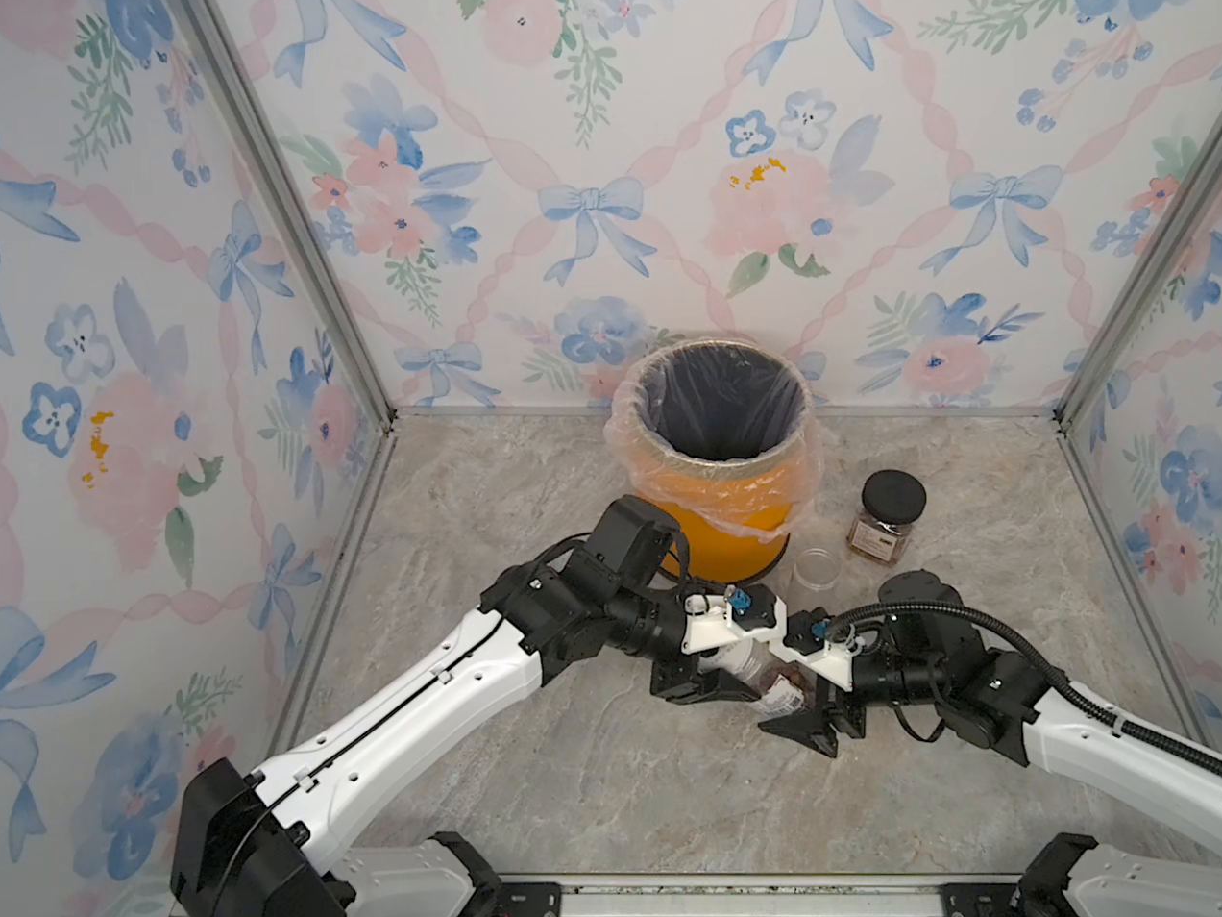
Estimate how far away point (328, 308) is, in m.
1.060
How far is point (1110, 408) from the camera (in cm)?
117.3
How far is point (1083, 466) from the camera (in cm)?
122.4
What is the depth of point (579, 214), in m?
0.999
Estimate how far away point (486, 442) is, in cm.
119.5
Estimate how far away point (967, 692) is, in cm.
60.0
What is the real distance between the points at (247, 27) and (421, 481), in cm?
61.3
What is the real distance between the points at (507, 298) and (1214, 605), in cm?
107.0
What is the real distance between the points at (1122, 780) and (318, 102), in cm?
108.7
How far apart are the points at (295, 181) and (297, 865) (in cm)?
87.8
